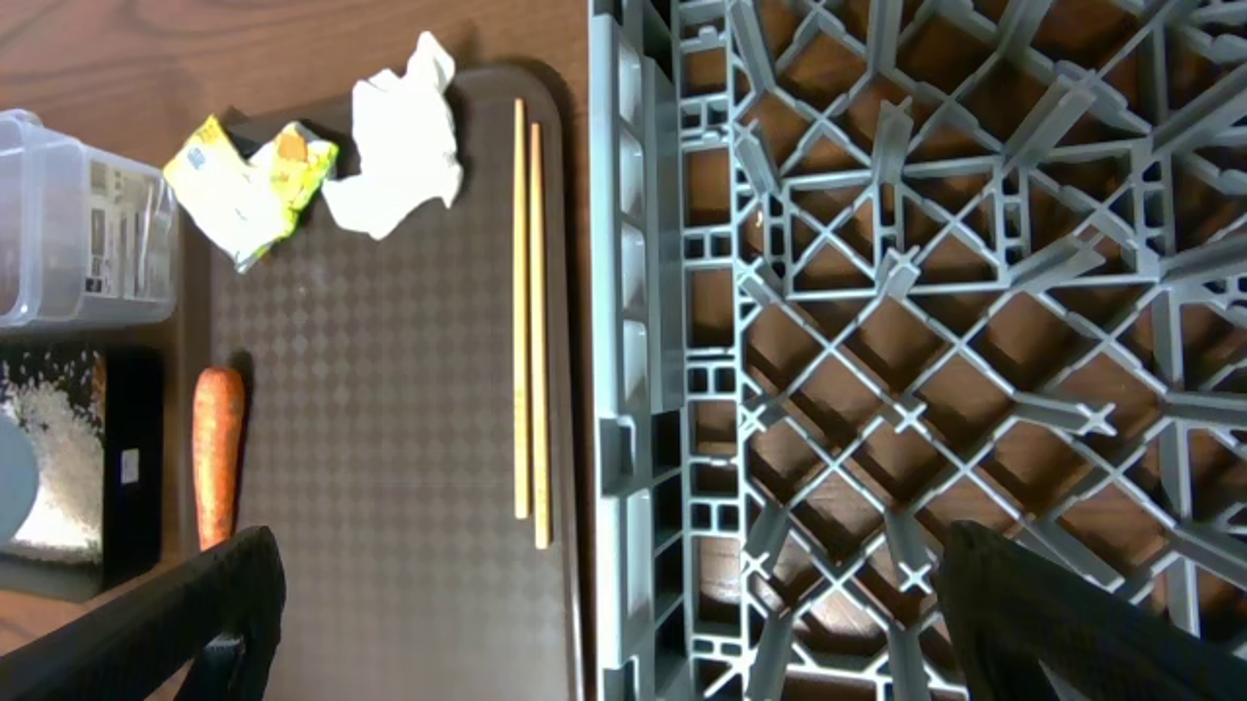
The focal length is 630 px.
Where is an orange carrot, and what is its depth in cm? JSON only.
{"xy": [219, 388], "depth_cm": 41.4}
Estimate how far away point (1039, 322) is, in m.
0.274
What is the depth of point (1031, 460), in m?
0.275
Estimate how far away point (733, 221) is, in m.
0.311
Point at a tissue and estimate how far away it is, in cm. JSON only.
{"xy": [400, 119], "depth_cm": 37.0}
